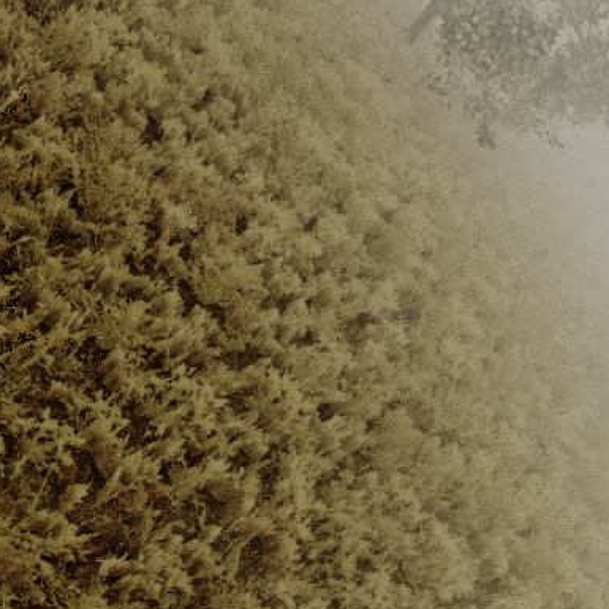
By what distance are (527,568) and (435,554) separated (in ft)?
6.24

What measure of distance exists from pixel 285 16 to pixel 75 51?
18.2 ft

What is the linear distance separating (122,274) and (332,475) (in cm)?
281

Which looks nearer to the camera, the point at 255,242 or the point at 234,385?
the point at 234,385

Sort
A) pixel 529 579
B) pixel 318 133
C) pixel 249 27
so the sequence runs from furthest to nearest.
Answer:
1. pixel 249 27
2. pixel 318 133
3. pixel 529 579

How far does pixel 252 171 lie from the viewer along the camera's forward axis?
6.34m

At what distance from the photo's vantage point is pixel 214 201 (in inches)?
211

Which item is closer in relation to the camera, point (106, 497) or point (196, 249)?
point (106, 497)

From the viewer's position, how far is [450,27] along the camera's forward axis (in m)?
11.2

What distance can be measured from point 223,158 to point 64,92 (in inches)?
67.2

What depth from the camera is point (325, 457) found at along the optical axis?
16.9ft

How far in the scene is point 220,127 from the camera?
673 cm

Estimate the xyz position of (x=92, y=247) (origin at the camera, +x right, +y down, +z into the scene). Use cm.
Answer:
(-178, -49, 463)

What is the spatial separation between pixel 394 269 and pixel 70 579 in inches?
217

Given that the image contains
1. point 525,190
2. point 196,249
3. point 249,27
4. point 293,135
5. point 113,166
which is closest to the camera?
point 113,166

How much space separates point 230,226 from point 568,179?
1120 inches

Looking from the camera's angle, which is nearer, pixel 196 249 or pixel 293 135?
pixel 196 249

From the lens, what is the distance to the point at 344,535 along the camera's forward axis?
4244 mm

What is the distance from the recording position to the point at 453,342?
7290mm

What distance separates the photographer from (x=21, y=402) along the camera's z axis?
374 centimetres

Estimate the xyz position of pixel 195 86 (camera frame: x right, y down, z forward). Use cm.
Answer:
(-131, -272, 653)

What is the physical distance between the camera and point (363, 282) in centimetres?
710

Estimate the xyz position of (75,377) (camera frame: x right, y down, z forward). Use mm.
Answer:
(-1681, 542, 4062)
